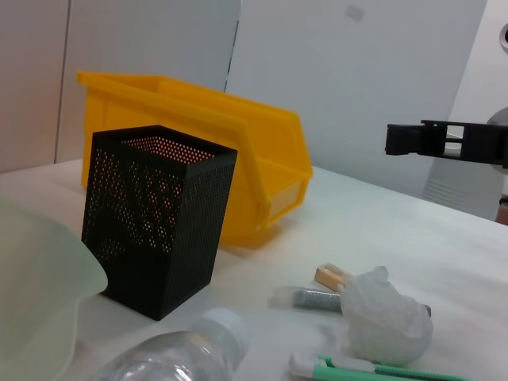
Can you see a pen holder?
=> yes
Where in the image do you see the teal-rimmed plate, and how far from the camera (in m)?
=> This photo doesn't show any teal-rimmed plate.
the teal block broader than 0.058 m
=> I can't answer that: there isn't a teal block in the photo.
